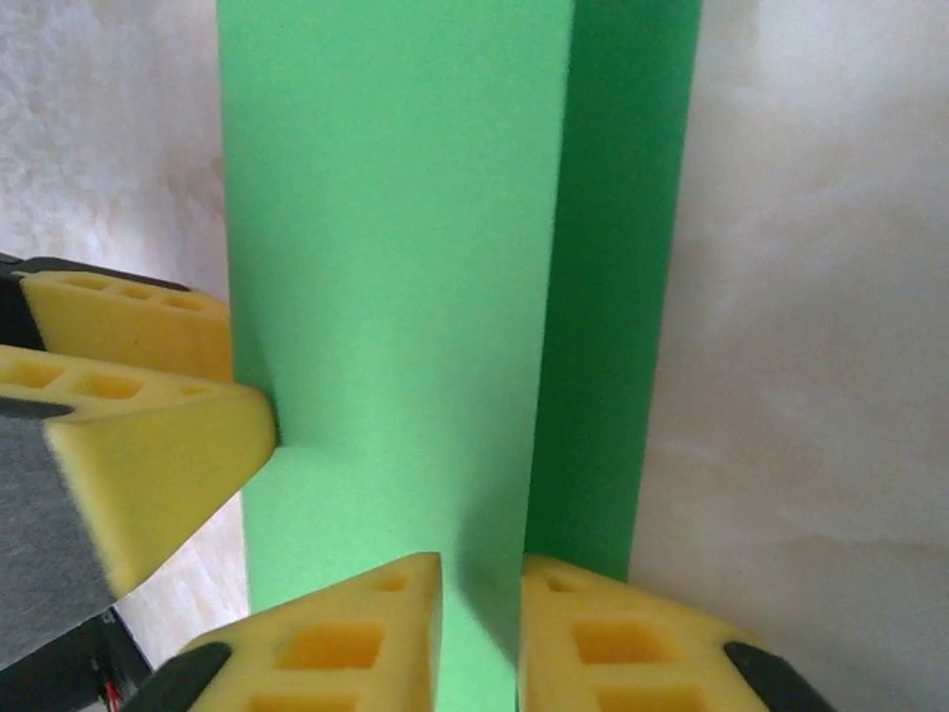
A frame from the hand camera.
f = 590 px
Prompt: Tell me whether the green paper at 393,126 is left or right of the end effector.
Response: left

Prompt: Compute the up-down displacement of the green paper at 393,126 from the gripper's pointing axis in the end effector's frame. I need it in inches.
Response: up by 2.6

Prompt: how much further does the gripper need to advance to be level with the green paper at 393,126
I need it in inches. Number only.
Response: 1.0

